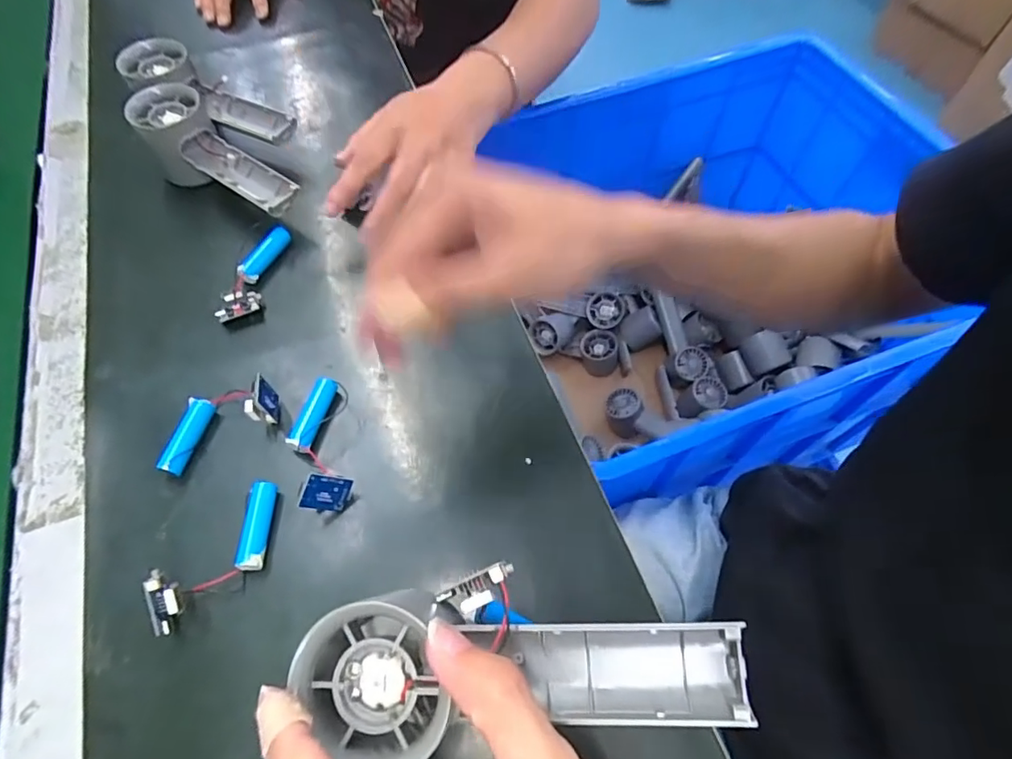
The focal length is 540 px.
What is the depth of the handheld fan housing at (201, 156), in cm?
43.4
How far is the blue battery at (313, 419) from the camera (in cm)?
35.2
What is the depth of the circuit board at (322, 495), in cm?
31.6
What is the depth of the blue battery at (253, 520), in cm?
31.9
